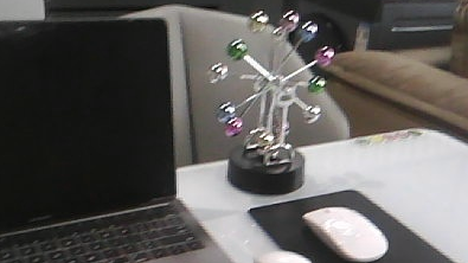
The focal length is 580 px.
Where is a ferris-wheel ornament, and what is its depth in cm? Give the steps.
Position in the image: (264, 167)
Opposite edges: (251, 191), (288, 10)
Apparent size = √((288 − 251)² + (191 − 10)²) = 185 px
Physical size ≈ 23.1 cm
Distance = focal length × physical size ÷ apparent size = 580 × 23.1 ÷ 185 = 72.4 cm
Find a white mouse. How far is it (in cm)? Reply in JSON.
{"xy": [348, 232], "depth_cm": 63.2}
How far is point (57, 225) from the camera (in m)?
0.62
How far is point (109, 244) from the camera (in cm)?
59.9
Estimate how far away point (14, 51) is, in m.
0.57
